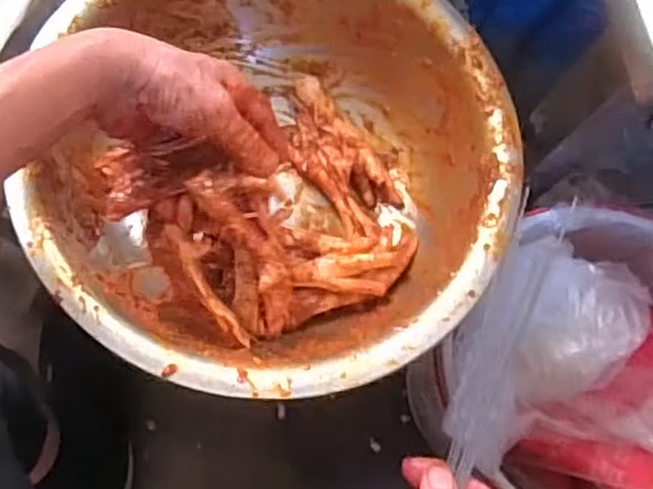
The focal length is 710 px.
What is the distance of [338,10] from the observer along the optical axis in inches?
20.66

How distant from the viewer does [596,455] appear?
1.916 ft

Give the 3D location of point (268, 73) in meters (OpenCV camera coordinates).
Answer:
(-0.049, -0.143, 0.564)

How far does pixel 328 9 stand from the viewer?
525 mm

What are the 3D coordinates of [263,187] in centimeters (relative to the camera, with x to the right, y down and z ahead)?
(-4.1, -3.8, 43.9)

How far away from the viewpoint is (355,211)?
527mm

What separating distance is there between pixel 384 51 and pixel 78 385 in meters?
0.440

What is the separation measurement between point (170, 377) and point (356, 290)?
0.476 feet

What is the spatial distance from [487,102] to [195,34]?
22.5 centimetres

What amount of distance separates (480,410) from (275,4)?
0.321 meters

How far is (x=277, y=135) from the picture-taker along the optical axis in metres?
0.479

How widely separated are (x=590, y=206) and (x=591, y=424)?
6.49 inches

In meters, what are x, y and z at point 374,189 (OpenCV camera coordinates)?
(0.034, -0.044, 0.545)

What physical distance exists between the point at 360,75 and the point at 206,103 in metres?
0.197

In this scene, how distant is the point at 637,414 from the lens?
22.49 inches

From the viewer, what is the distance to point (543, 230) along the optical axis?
1.886 ft

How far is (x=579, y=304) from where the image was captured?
54.3 cm

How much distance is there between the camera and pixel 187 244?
44.0cm
